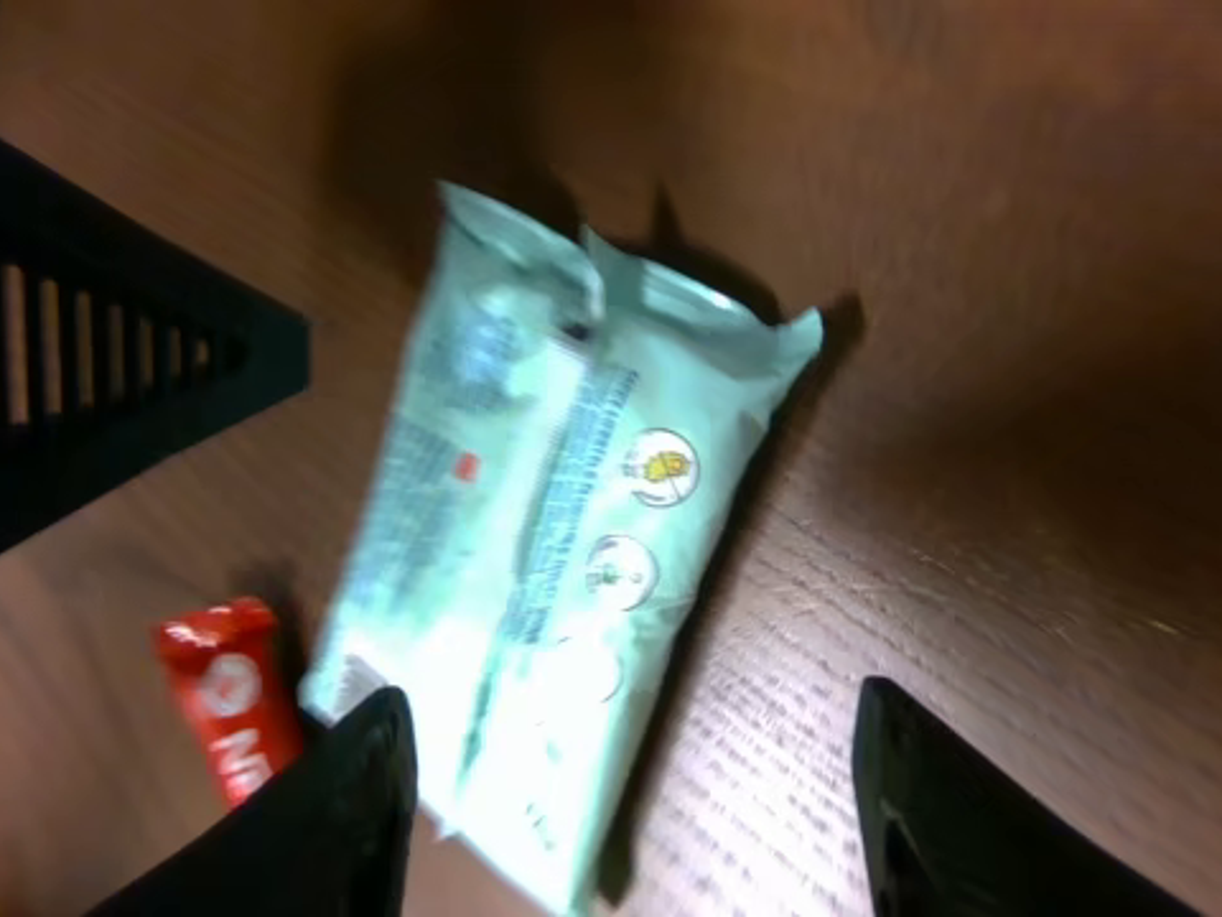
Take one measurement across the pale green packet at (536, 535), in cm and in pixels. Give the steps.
Real span ≈ 11.7 cm
Opposite edges: (438, 810), (636, 259)
Span in pixels = sqrt((636 - 438)^2 + (810 - 259)^2) = 585 px
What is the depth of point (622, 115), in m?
0.17
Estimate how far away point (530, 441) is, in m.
0.15
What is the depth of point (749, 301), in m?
0.15
